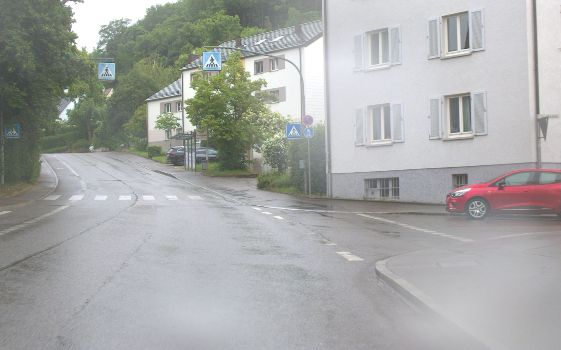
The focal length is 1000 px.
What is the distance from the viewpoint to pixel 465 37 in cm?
3607

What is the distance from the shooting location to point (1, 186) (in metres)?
41.2

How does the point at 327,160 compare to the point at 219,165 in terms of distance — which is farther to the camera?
the point at 219,165

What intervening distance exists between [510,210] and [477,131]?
6467 millimetres

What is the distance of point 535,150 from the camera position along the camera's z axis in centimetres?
3142

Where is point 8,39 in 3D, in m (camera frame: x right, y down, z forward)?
(-10.52, -5.10, 38.97)

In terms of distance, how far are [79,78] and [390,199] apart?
16710 mm

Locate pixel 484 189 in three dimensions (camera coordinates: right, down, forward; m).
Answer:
(5.65, 0.50, 27.51)

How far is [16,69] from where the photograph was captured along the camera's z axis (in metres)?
41.2

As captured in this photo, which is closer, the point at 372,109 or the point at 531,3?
the point at 531,3

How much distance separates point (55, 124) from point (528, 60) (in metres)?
27.0

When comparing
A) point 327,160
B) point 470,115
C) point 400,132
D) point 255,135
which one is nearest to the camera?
point 470,115

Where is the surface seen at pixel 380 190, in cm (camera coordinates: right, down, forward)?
(378, 70, 3697)

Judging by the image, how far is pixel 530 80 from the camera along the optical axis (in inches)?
1243

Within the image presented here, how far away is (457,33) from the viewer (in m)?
34.4

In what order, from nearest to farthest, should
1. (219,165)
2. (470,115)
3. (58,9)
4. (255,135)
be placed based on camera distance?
(470,115) < (58,9) < (255,135) < (219,165)

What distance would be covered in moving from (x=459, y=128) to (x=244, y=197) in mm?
9966

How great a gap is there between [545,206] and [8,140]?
2552cm

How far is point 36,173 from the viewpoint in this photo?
170ft

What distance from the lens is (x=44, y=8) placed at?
133 ft

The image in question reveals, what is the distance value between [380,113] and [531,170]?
10.1 metres

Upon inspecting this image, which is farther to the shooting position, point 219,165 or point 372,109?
point 219,165

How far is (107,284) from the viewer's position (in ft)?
40.0
